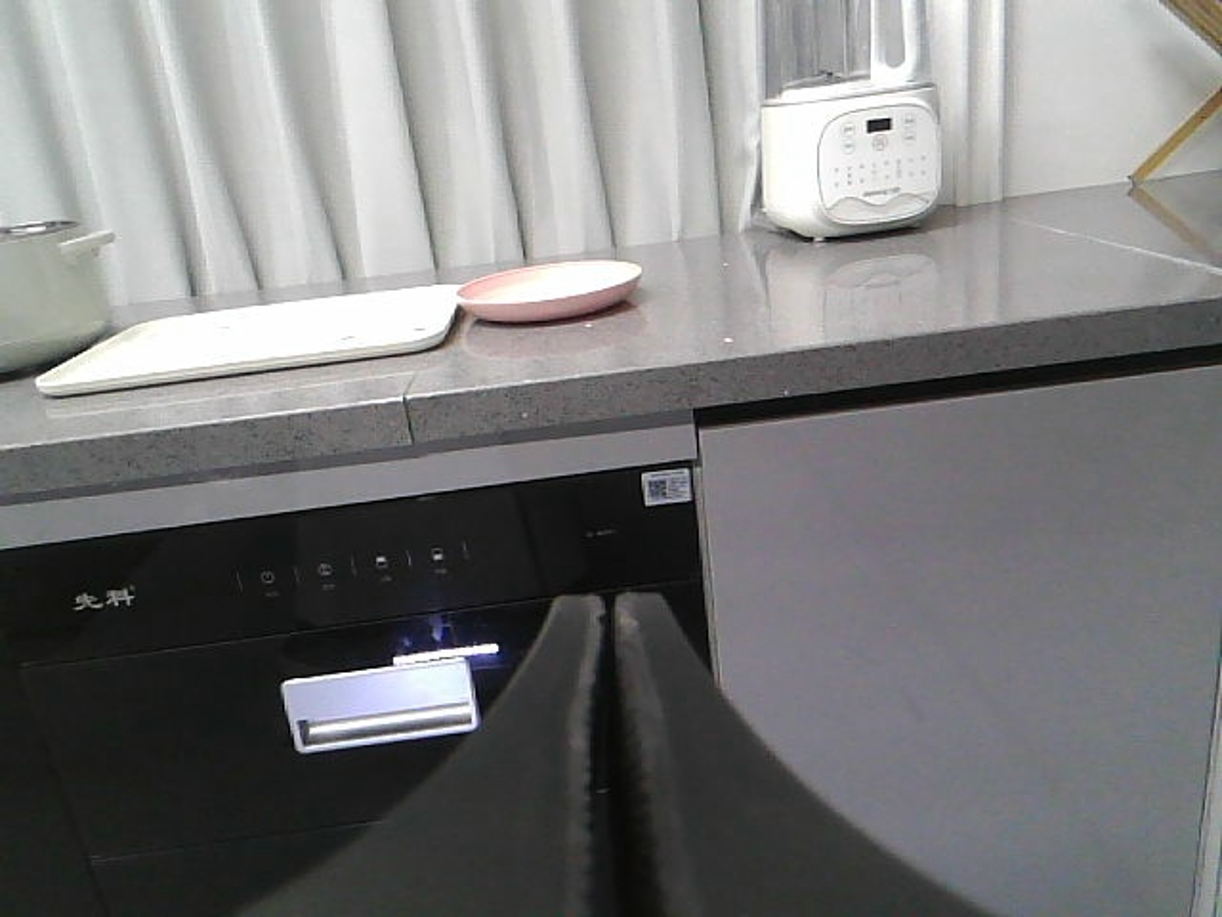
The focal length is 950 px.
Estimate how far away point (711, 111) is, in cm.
131.1
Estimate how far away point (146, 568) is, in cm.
79.4
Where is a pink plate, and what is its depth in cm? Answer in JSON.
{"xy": [516, 304], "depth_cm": 91.0}
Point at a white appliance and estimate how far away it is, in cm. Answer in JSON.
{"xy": [850, 132], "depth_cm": 110.9}
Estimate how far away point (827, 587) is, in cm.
83.0
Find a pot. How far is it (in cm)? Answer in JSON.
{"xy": [52, 295], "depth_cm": 96.7}
